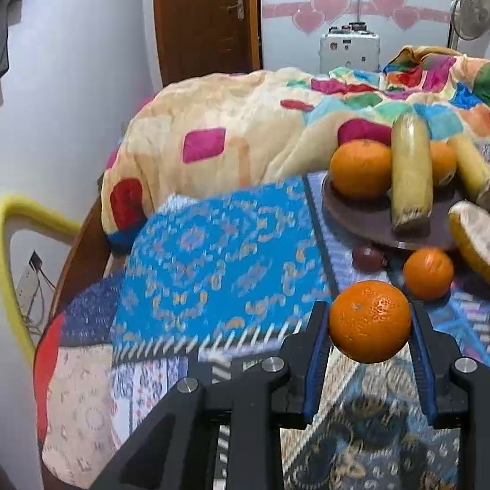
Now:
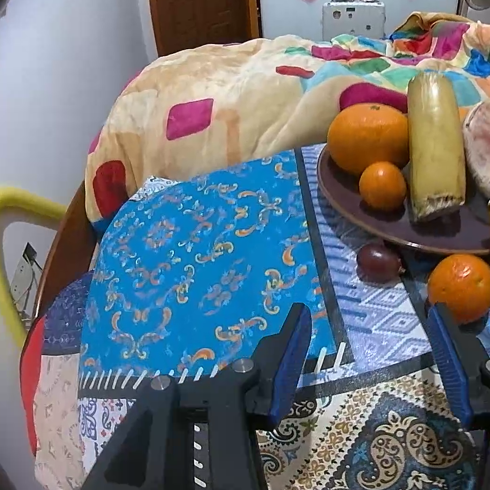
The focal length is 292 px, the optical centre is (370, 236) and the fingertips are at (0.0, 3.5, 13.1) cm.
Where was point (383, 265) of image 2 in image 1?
[371, 260]
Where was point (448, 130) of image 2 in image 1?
[420, 160]
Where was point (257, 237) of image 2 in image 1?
[276, 242]
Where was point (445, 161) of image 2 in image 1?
[416, 183]
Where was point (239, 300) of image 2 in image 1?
[263, 285]
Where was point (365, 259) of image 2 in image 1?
[358, 257]
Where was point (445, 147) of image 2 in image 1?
[417, 173]
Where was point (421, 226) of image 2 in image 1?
[400, 232]
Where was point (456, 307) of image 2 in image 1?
[422, 283]
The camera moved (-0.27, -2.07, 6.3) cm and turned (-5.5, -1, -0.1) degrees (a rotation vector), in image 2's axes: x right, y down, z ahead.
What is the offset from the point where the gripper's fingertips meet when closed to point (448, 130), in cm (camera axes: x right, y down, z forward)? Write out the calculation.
Match in image 1: (420, 160)
Lens distortion: too large to triangulate
Depth: about 17.6 cm
Right of the camera: about 5.0 cm
Down from the camera: about -6.9 cm
From the fingertips = (right, down, depth) - fingertips = (5.0, -6.9, 17.6) - (0.0, 3.5, 13.1) = (5.0, -10.4, 4.5) cm
Would the fingertips close on that exact spot? no
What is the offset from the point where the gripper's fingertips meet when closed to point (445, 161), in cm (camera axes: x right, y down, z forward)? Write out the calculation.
Match in image 1: (416, 183)
Lens distortion: too large to triangulate
Depth: about 17.1 cm
Right of the camera: about 4.6 cm
Down from the camera: about -4.6 cm
From the fingertips = (right, down, depth) - fingertips = (4.6, -4.6, 17.1) - (0.0, 3.5, 13.1) = (4.6, -8.1, 4.0) cm
Would the fingertips close on that exact spot? no
